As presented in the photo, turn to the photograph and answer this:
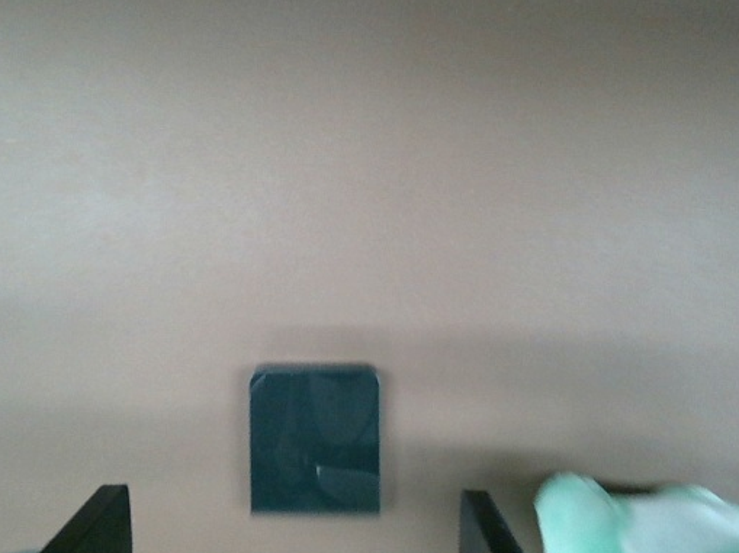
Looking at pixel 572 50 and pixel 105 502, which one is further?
pixel 572 50

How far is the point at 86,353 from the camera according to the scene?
0.318 m

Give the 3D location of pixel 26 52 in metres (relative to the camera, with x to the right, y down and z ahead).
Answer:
(-0.199, -0.130, 0.317)

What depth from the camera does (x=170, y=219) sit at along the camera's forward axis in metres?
0.320

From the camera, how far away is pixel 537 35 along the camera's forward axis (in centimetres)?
33.0

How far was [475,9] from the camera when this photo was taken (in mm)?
329

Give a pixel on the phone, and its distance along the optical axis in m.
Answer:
(315, 439), 0.318 m

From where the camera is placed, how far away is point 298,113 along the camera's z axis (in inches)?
12.75

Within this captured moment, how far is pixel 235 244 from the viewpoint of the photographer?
0.322m

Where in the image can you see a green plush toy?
(654, 537)

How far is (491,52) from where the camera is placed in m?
0.329

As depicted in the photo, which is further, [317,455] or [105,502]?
[317,455]

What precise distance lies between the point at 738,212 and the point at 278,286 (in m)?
0.269

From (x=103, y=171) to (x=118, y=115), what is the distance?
0.111 ft

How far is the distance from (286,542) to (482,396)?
144mm

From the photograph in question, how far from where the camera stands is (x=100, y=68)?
31.9 centimetres

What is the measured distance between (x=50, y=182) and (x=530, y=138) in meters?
0.279

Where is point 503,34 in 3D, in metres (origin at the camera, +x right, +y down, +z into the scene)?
(0.076, -0.138, 0.330)
